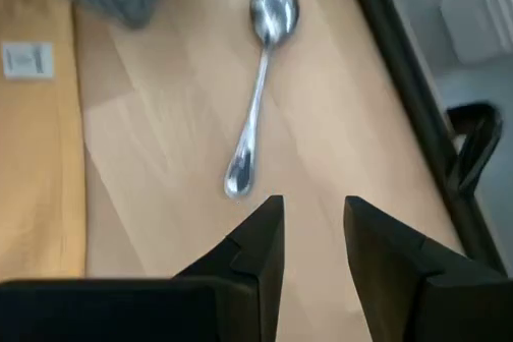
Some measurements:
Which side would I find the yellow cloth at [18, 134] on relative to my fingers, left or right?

left

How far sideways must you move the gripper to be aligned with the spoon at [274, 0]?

14 mm left

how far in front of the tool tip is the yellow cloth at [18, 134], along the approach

about 112 mm

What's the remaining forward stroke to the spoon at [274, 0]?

about 190 mm

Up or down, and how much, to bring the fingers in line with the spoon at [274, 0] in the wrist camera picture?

80 mm up

